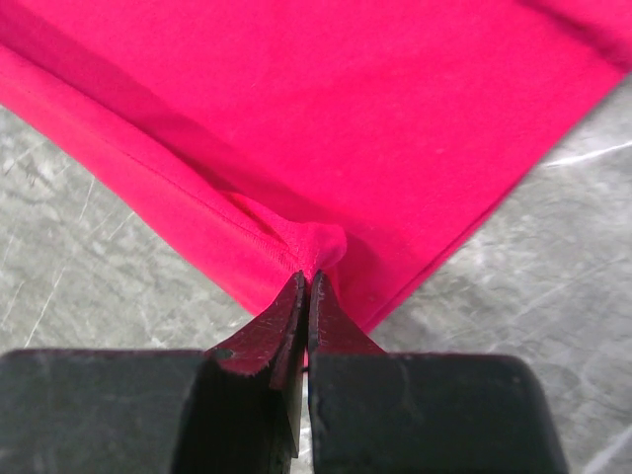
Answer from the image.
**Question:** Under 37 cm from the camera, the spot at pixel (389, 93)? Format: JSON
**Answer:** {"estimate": true}

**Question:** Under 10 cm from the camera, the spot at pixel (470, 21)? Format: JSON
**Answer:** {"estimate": false}

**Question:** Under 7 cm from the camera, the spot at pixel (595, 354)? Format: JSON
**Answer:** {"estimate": false}

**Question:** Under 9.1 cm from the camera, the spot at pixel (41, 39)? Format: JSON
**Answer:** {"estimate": false}

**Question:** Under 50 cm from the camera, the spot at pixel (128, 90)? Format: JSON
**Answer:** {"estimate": true}

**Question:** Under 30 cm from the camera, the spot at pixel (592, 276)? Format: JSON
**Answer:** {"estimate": true}

